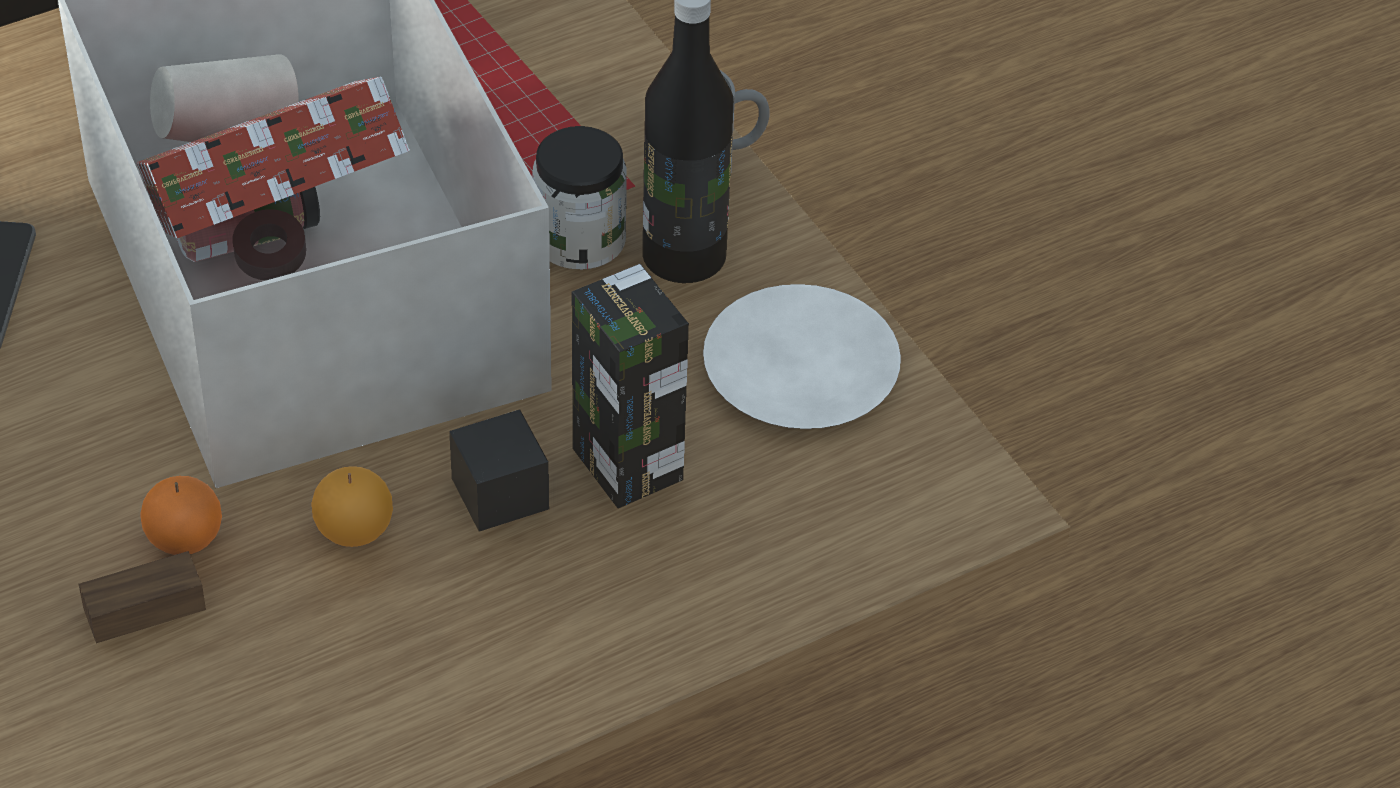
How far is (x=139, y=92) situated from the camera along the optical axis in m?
2.703

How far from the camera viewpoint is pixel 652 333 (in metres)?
2.381

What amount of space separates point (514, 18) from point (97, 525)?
72.2cm

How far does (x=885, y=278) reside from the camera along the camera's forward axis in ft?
11.926

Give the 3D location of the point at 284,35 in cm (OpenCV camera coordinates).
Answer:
(-37.6, -32.5, 272.4)

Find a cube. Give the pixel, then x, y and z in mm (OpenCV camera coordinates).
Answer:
(499, 470), at (-163, 62, 2452)

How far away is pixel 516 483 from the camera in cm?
246.3

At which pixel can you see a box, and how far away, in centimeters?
[629, 385], 240.3 centimeters

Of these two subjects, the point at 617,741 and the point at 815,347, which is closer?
the point at 617,741

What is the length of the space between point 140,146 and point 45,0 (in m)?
0.514

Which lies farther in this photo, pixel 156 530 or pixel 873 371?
pixel 873 371

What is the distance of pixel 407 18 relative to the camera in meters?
2.698

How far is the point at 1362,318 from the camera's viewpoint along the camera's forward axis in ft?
11.848

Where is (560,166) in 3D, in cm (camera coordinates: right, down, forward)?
(-12.2, -19.9, 263.0)

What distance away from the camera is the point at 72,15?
2.612 m

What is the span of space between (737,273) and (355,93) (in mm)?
420

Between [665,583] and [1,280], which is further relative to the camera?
[1,280]

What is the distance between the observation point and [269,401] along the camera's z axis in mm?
2464

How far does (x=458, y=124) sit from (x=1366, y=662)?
124.4 cm
